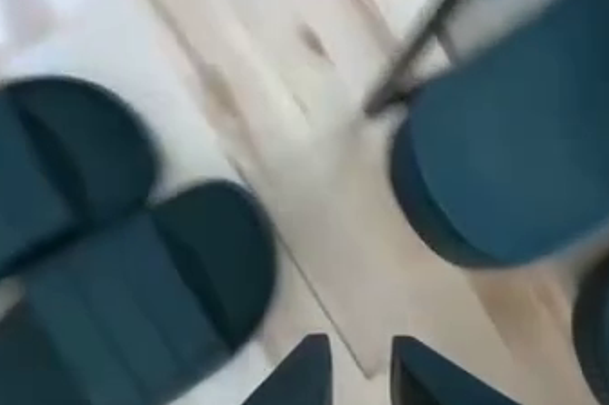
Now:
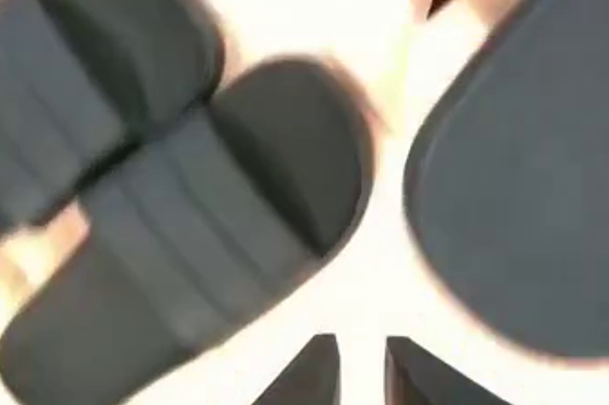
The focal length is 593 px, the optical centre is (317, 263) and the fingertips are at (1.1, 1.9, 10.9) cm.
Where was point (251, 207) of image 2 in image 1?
[180, 297]
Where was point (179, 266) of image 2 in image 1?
[107, 344]
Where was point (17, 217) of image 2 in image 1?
out of view
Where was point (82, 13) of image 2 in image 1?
[43, 122]
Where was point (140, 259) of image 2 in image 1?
[69, 334]
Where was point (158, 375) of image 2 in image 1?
out of view
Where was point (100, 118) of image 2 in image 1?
[50, 208]
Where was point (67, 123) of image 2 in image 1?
[18, 208]
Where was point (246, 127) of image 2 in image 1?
[176, 234]
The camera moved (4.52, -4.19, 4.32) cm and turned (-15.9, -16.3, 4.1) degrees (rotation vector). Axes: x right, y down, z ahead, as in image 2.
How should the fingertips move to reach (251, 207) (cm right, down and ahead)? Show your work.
Match in image 1: (180, 297)
Lens distortion: small
Corrected for the turn = (180, 297) rotated by (15.9, 16.3, -4.1) degrees = (348, 134)
Shift in x = 348 - 251 = 97 px
Pixels from centre = 348 - 317 = 31 px
Depth = (focal length * move right - pixels from centre * move ahead) / shift = (593 * 4.52 - 31 * 4.32) / 97 = (2680.36 - 133.92) / 97 = 2546.44 / 97 = 26.3 cm
Right of the camera = (x - centre x) * depth / focal length = (251 - 317) * 26.3 / 593 = -2.9 cm
Down from the camera = (y - centre y) * depth / focal length = (207 - 263) * 26.3 / 593 = -2.5 cm
From the fingertips = (right, down, depth) - fingertips = (-2.9, -2.5, 26.3) - (1.1, 1.9, 10.9) = (-4.0, -4.4, 15.4) cm
Between the fingers? no
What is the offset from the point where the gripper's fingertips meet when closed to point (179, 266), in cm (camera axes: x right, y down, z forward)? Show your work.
Match in image 1: (107, 344)
Lens distortion: small
Corrected for the turn = (107, 344) rotated by (15.9, 16.3, -4.1) degrees = (285, 186)
Shift in x = 285 - 179 = 106 px
Pixels from centre = 285 - 317 = -32 px
Depth = (focal length * move right - pixels from centre * move ahead) / shift = (593 * 4.52 - (-32) * 4.32) / 106 = (2680.36 - (-138.24)) / 106 = 2818.6 / 106 = 26.6 cm
Right of the camera = (x - centre x) * depth / focal length = (179 - 317) * 26.6 / 593 = -6.2 cm
Down from the camera = (y - centre y) * depth / focal length = (266 - 263) * 26.6 / 593 = 0.1 cm
From the fingertips = (right, down, depth) - fingertips = (-6.2, 0.1, 26.6) - (1.1, 1.9, 10.9) = (-7.3, -1.8, 15.7) cm
Between the fingers? no
